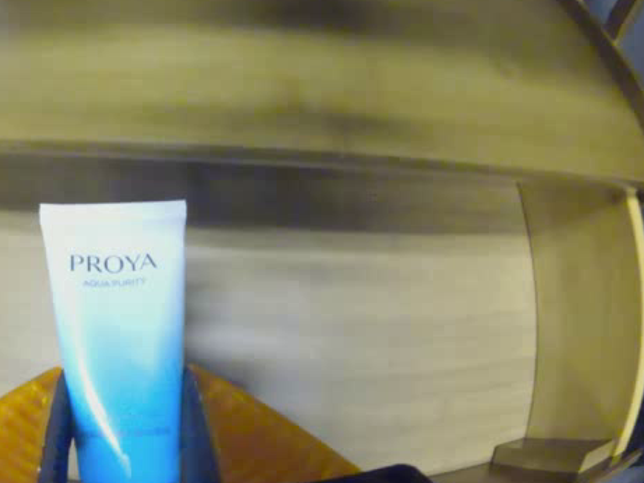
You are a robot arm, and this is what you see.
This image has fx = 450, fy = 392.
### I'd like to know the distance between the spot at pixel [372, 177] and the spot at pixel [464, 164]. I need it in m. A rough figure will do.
0.14 m

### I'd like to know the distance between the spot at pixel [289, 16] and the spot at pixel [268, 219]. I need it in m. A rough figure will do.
0.14 m

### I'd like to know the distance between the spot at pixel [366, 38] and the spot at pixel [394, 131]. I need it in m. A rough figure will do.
0.06 m

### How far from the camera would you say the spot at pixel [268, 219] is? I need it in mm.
277 mm

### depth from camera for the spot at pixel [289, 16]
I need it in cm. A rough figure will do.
18 cm

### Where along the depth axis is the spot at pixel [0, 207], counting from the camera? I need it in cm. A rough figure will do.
23 cm

